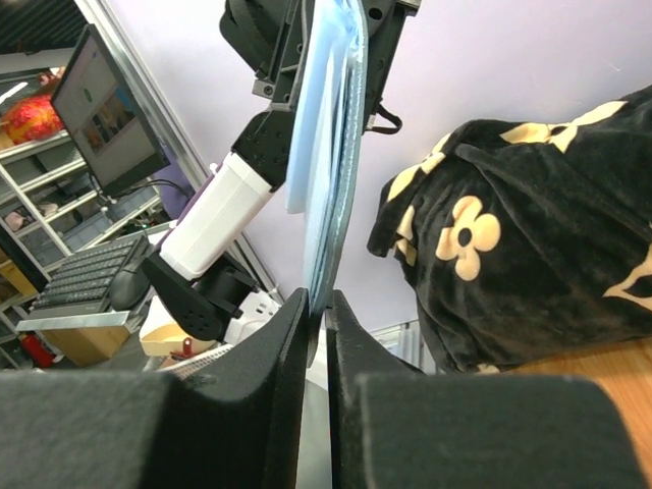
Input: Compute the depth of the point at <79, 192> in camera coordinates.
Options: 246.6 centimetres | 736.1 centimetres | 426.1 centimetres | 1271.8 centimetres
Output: 426.1 centimetres
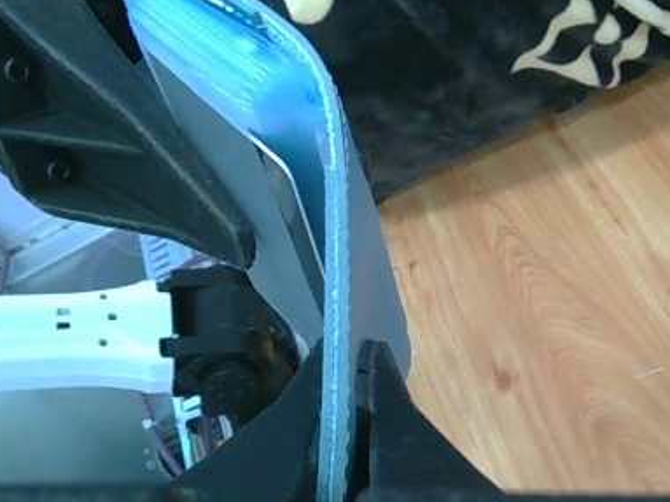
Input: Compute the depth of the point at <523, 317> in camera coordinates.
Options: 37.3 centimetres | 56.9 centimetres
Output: 56.9 centimetres
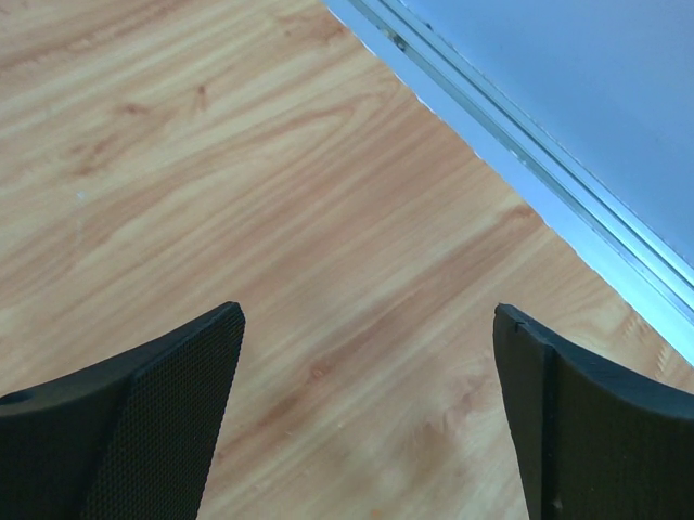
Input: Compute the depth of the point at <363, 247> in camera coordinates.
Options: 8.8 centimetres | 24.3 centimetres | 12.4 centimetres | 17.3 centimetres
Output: 24.3 centimetres
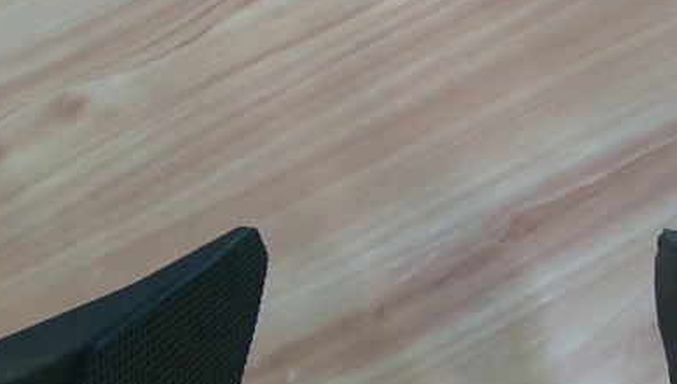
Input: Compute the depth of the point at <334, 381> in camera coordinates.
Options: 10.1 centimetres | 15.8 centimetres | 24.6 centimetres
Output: 24.6 centimetres
